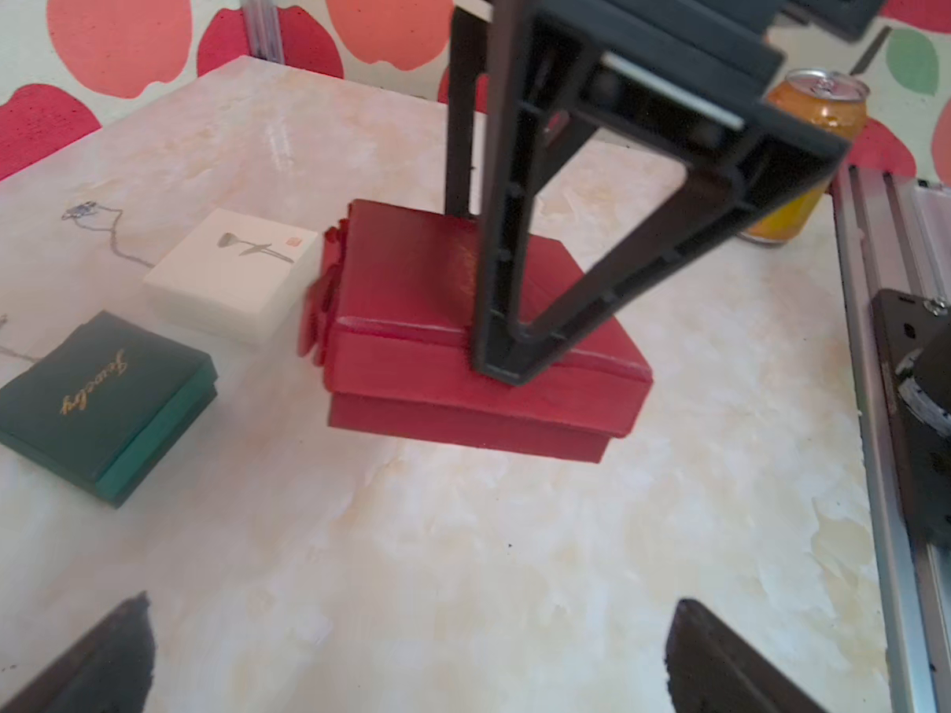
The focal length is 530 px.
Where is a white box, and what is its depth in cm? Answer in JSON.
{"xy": [232, 269], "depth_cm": 35.8}
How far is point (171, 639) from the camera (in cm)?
23.7
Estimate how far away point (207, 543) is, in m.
0.266
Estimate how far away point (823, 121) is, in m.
0.367
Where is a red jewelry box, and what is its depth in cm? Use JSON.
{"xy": [403, 302], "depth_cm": 13.5}
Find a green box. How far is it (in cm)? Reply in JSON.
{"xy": [93, 398], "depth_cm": 28.2}
